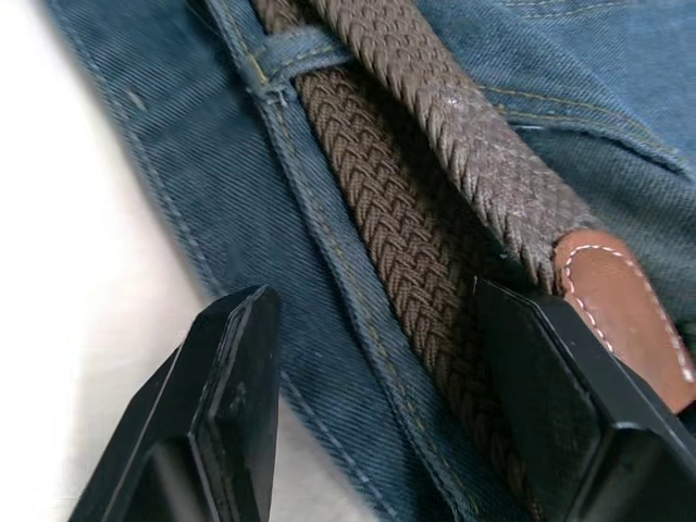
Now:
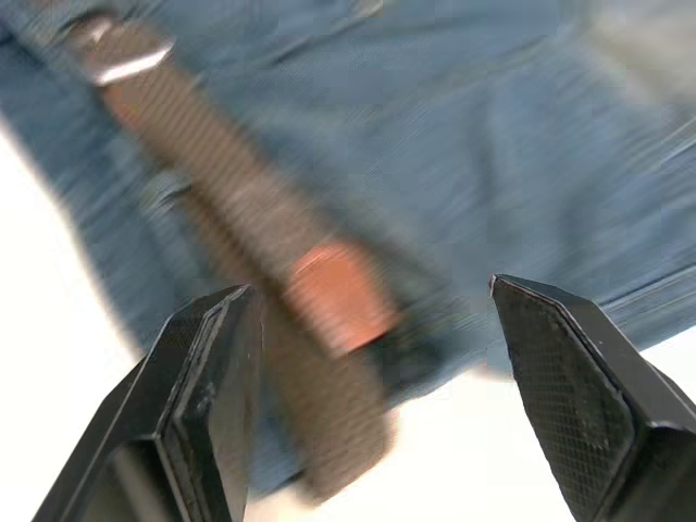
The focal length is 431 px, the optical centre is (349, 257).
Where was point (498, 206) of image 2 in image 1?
out of view
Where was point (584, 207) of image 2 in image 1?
out of view
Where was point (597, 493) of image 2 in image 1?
on the gripper
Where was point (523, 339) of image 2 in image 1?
on the gripper
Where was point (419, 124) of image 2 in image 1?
[637, 19]
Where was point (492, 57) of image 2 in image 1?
out of view
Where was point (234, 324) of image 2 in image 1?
on the gripper
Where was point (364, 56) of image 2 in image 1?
out of view
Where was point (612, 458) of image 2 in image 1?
on the gripper
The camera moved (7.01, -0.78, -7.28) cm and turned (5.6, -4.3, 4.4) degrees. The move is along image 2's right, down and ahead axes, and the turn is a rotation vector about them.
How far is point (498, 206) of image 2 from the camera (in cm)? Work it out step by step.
Match in image 1: out of view, so can't triangulate
Depth by eye ~ 19.8 cm
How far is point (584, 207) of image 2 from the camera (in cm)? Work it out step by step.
Match in image 1: out of view, so can't triangulate
Depth by eye ~ 19.6 cm
